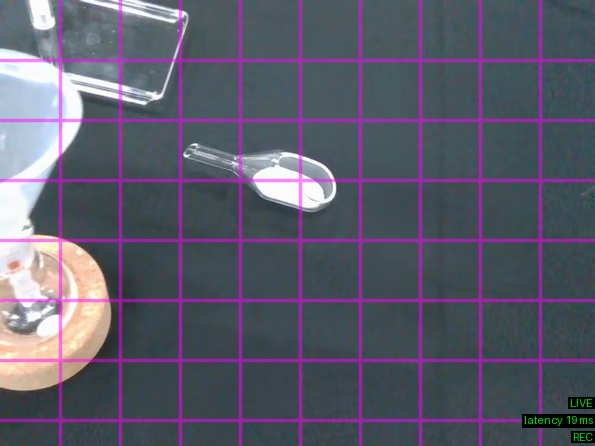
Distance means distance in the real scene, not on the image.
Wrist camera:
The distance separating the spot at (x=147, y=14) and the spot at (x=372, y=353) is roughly 33 centimetres.
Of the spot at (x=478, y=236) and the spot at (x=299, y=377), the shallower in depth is the spot at (x=299, y=377).
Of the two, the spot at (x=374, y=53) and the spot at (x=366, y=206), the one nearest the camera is the spot at (x=366, y=206).
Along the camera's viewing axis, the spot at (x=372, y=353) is 36 centimetres out.
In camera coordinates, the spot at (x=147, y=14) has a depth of 47 centimetres.
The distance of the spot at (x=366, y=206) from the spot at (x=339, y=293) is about 7 centimetres.
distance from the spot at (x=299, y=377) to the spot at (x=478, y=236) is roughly 17 centimetres
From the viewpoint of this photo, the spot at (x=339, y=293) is 38 centimetres away.
